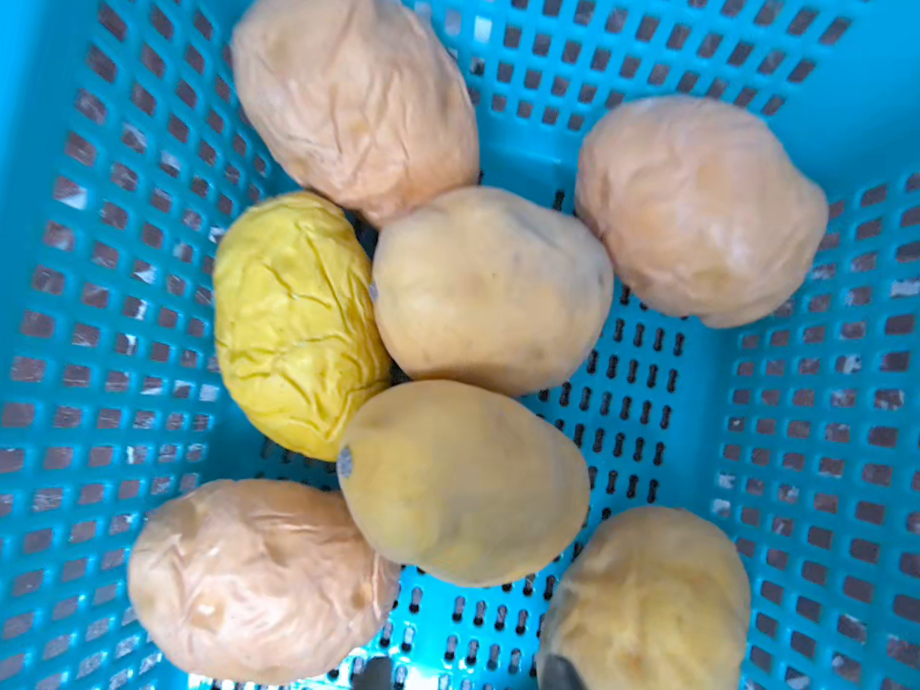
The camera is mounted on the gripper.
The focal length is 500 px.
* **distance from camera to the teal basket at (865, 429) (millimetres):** 154
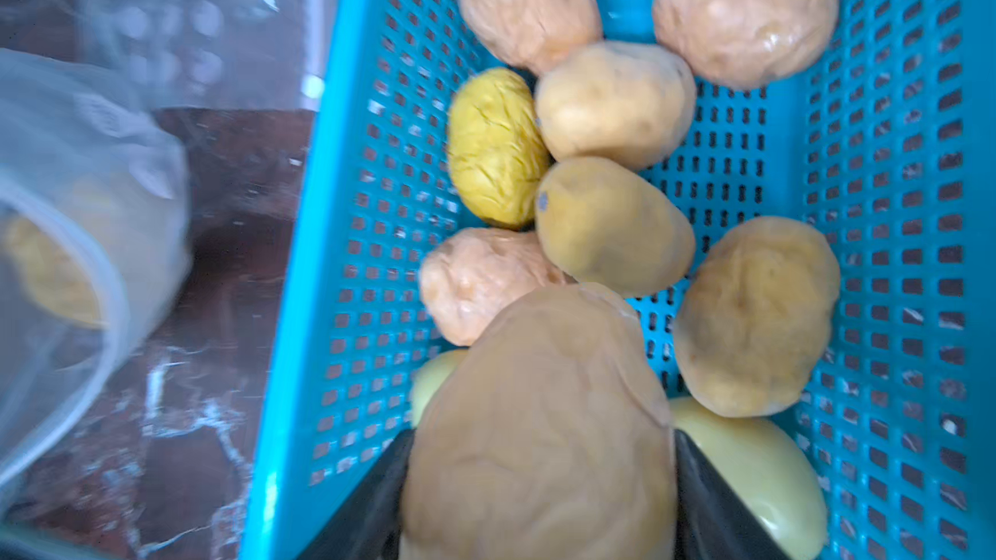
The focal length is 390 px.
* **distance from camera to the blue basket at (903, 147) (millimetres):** 157
